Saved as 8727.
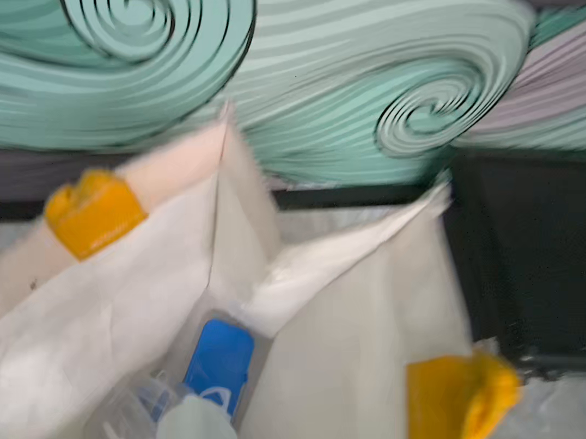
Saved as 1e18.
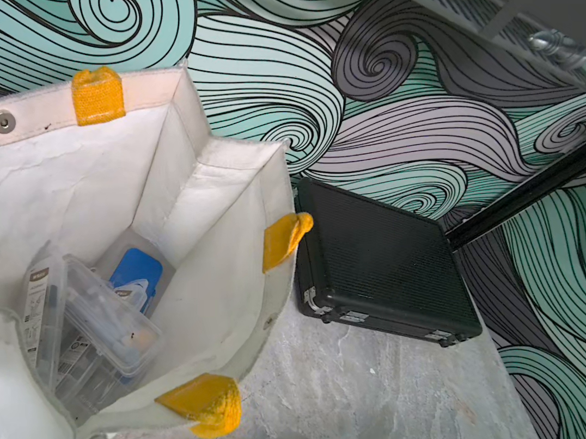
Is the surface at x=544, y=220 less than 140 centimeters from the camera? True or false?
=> true
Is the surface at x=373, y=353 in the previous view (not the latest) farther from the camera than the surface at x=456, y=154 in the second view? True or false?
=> false
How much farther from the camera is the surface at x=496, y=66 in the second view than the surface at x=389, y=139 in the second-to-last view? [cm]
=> 15.2 centimeters
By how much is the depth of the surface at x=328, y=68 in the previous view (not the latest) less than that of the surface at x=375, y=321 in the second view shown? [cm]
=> 21.4 centimeters
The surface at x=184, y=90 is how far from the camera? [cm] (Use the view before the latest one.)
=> 32.1 centimeters
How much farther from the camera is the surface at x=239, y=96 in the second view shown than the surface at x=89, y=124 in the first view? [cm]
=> 18.4 centimeters
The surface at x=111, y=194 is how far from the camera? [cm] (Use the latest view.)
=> 33.9 centimeters
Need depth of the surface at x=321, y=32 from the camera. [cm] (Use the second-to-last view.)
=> 32.0 centimeters
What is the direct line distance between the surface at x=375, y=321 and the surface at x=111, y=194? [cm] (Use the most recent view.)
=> 40.2 centimeters
